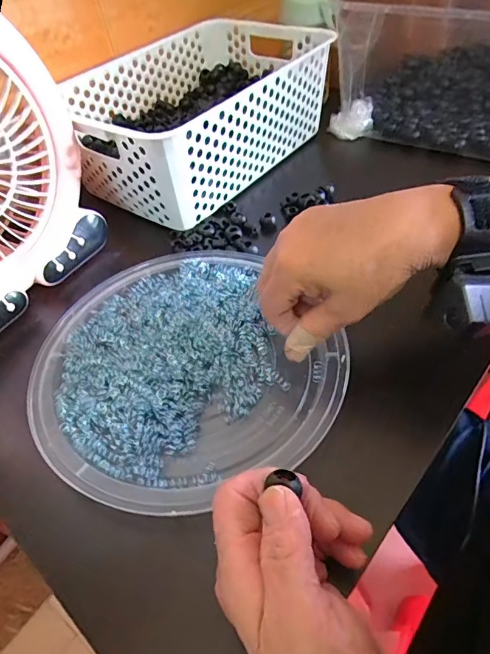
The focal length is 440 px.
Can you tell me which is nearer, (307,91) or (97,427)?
(97,427)

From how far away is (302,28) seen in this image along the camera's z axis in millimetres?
542

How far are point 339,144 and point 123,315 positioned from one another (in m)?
0.394

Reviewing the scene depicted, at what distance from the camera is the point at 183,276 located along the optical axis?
396 millimetres

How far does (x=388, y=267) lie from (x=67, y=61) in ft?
1.490

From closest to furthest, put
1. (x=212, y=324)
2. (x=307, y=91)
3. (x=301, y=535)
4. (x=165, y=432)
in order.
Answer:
(x=301, y=535) < (x=165, y=432) < (x=212, y=324) < (x=307, y=91)

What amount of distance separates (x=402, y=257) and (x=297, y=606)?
7.36 inches

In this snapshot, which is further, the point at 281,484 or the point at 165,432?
the point at 165,432

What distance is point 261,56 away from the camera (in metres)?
0.597

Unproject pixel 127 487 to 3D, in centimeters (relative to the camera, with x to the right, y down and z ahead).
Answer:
(-7.4, 10.1, 27.6)

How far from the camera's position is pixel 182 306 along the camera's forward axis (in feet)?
1.210

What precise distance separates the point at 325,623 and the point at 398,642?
0.801 metres

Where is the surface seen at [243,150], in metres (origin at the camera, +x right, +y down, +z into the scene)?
(-0.002, -0.188, 0.464)

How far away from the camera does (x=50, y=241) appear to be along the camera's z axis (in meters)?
0.407

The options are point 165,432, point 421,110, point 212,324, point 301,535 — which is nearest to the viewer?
point 301,535

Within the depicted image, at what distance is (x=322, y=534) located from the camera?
0.708ft

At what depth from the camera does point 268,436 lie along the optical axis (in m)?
0.298

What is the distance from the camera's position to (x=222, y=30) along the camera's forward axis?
60.4 cm

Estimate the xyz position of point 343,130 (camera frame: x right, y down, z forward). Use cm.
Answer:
(12.9, -25.9, 57.4)

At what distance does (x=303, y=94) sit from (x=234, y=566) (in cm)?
50.1

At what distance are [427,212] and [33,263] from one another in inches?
13.17

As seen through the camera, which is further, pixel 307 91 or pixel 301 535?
pixel 307 91

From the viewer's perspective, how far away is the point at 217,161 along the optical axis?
438 millimetres
